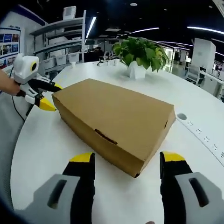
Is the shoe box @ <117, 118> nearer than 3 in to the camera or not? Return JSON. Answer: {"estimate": false}
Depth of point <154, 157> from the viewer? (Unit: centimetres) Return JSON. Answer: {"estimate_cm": 18.2}
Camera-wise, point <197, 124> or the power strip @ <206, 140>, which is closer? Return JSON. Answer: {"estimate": "power strip @ <206, 140>"}
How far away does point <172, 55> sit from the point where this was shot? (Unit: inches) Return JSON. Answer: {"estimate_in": 175.2}
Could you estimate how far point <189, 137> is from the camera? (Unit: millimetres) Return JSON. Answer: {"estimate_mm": 211}
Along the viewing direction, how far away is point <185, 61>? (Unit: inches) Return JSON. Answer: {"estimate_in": 151.0}
